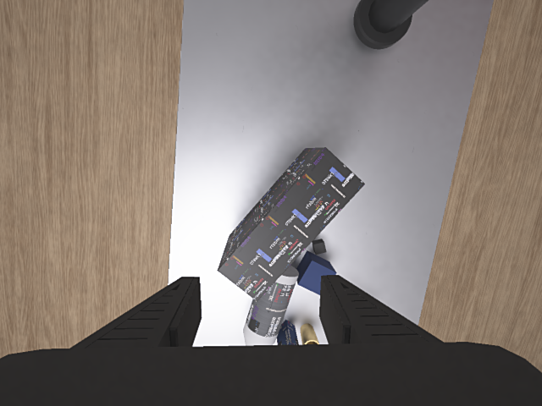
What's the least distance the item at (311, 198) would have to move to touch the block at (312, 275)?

0.062 meters

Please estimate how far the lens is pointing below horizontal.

79 degrees

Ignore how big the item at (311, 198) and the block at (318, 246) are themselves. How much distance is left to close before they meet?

0.056 meters

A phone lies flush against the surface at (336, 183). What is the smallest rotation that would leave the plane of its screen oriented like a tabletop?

0 degrees

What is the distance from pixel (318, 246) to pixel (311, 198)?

0.182 meters

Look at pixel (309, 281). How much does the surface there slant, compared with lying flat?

0 degrees

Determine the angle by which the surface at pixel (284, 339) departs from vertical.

0 degrees

